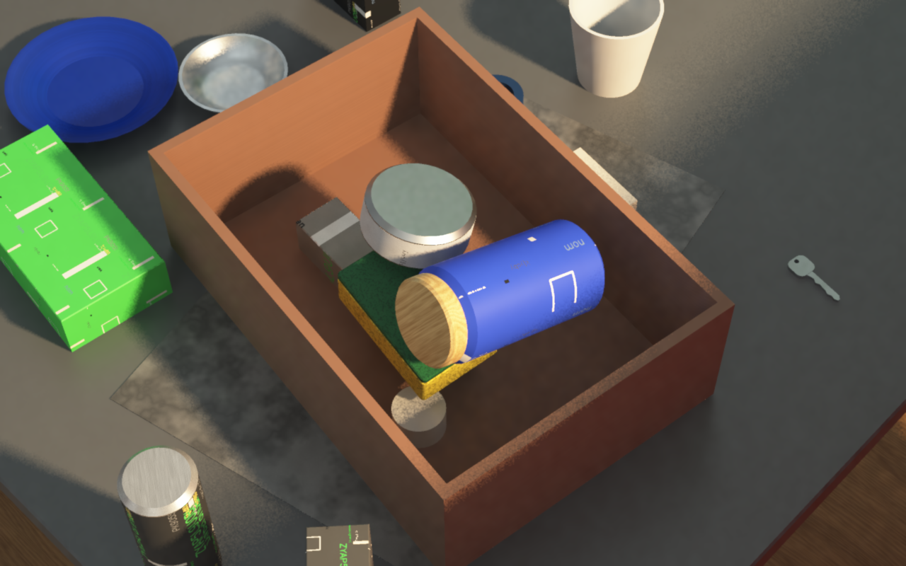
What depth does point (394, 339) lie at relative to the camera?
115.6 cm

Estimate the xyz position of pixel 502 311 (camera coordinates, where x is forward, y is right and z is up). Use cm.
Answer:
(109.3, 3.5, -2.0)

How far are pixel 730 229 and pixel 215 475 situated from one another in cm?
47.1

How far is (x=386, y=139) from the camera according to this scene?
1371 millimetres

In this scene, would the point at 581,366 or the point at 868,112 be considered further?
the point at 868,112

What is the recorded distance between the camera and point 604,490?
117.1 cm

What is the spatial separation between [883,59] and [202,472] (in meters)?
0.719

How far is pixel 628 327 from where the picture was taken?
49.31 inches

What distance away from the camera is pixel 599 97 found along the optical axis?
1.404 metres

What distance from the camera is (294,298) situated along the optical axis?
127.1cm

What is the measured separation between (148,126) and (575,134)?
376 millimetres

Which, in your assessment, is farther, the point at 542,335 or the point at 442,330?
the point at 542,335

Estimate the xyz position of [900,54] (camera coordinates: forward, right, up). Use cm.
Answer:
(143.3, 40.8, 20.8)

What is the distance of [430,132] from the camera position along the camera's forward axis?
1376 mm

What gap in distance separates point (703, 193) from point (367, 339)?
319 mm

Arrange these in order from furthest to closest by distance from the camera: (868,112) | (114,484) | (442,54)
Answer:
(868,112) > (442,54) > (114,484)

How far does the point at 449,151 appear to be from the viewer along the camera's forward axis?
1362 mm
